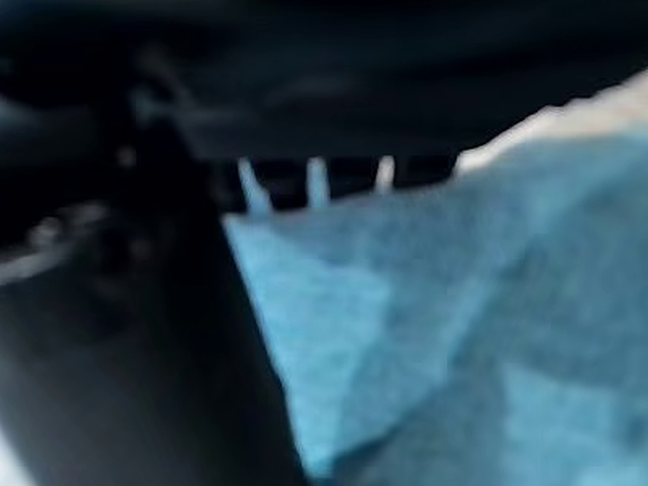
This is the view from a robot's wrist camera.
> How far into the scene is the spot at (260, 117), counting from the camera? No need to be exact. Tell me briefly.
7 centimetres from the camera.
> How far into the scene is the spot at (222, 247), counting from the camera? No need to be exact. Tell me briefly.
9 centimetres from the camera.
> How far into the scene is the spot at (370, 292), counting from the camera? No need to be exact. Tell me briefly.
11 centimetres from the camera.
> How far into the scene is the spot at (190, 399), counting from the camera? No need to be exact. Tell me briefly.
8 centimetres from the camera.
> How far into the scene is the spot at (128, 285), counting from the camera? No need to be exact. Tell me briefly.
7 centimetres from the camera.
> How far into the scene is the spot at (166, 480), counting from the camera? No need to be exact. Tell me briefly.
9 centimetres from the camera.
